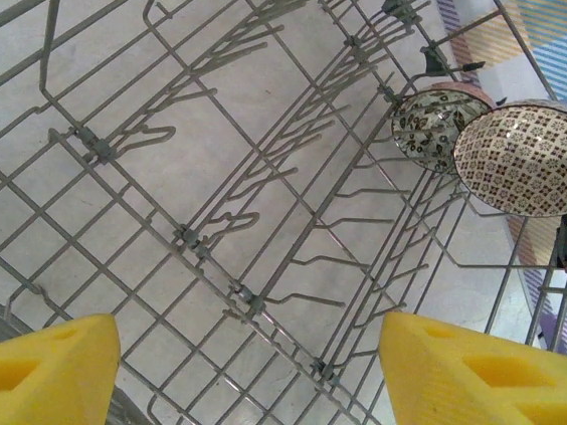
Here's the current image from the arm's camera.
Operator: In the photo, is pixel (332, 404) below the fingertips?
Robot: yes
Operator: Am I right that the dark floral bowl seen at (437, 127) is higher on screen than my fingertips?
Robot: yes
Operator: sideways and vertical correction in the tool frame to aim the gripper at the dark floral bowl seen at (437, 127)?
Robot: right: 0.213 m, then down: 0.061 m
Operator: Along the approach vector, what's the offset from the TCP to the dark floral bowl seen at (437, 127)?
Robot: roughly 0.351 m
